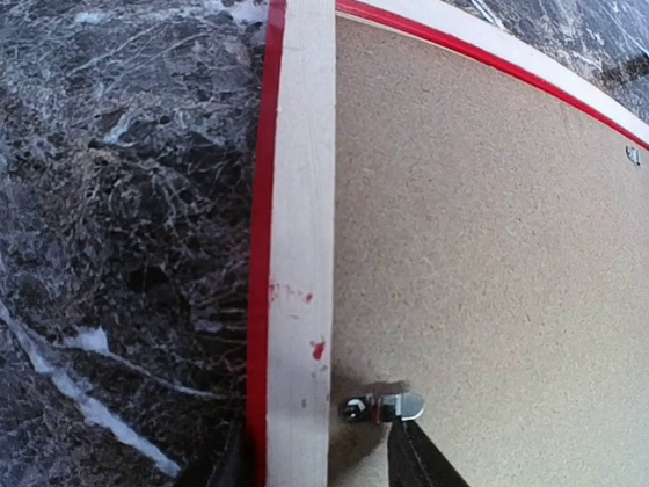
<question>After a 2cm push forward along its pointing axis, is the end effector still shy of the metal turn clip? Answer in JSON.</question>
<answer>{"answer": false}</answer>
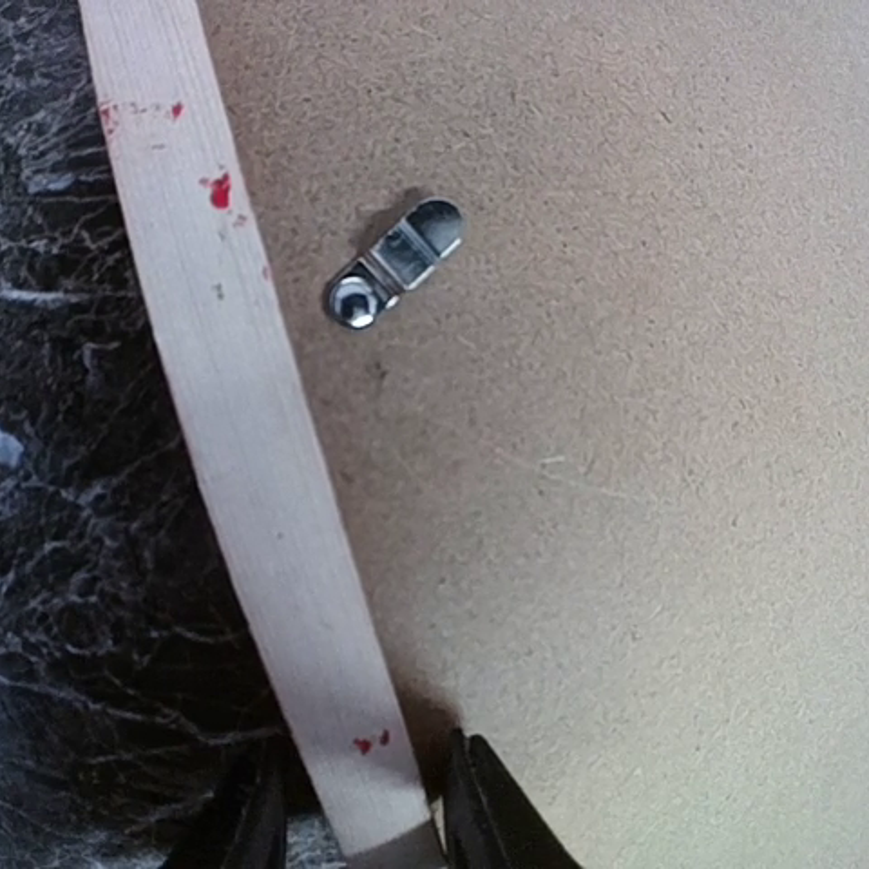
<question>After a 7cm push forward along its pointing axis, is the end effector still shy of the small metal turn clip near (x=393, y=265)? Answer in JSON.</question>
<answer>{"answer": false}</answer>
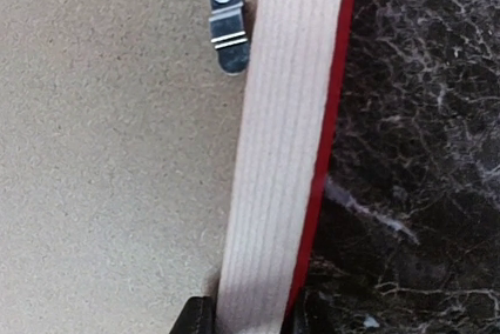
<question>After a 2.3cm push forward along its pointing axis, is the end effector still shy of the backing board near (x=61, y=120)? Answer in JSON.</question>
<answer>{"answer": true}</answer>
